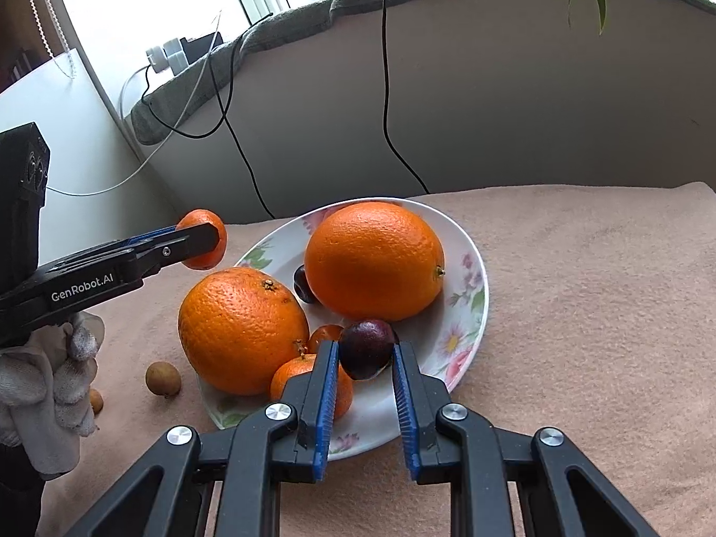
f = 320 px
Can you estimate how wide the dark red fruit at (366, 345) actually is, in centimeters? Leave out the unit.
Answer: 2
distance camera the round brown fruit at (162, 376)
In centimeters, please. Leave out the unit.
Answer: 19
How much distance lies between the round brown fruit at (162, 376) and the dark red fruit at (366, 345), point to point, in centimeters? Leave out the unit.
Answer: 17
Order the dark red fruit at (366, 345) and the floral white ceramic plate by distance to the camera: which is closest?
Answer: dark red fruit
